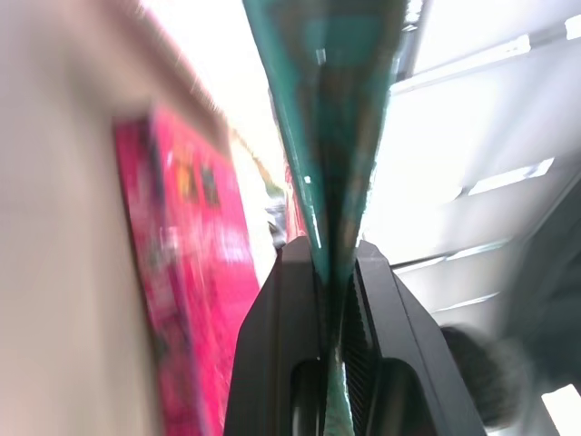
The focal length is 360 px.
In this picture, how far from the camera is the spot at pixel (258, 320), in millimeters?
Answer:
64 millimeters
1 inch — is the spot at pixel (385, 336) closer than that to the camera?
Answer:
no
